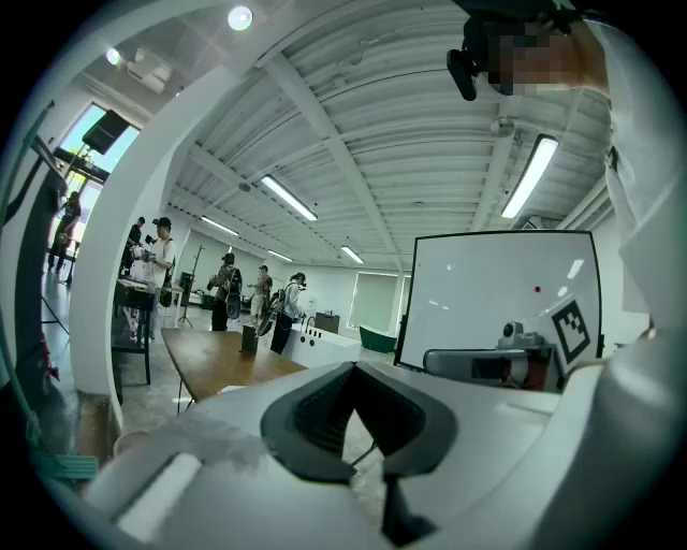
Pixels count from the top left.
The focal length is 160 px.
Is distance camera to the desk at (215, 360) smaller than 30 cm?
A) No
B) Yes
A
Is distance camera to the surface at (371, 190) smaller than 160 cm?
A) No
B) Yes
A
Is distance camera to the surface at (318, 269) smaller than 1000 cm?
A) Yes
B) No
A
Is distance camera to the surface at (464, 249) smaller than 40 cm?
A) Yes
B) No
B
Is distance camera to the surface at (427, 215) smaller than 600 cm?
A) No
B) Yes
B
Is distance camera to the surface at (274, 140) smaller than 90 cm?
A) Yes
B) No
B
